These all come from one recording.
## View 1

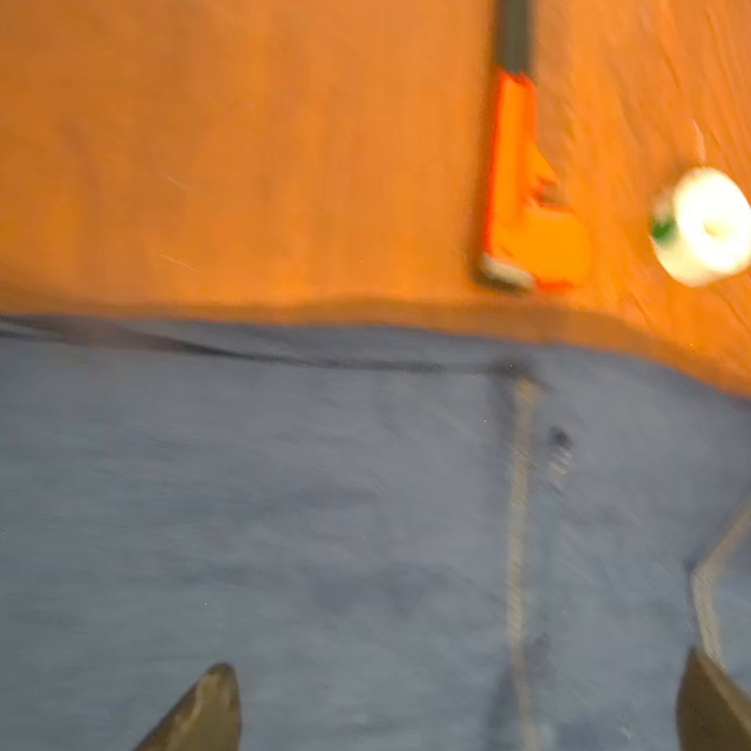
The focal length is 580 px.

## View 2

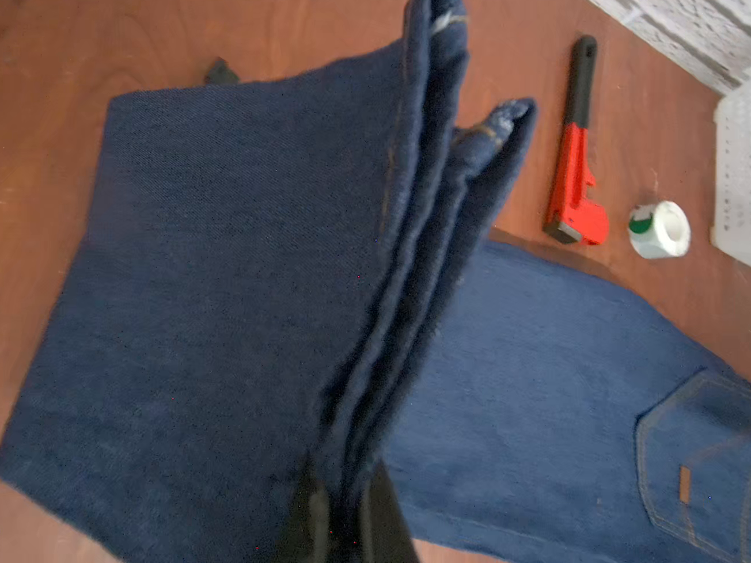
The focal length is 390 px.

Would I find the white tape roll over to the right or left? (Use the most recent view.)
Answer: right
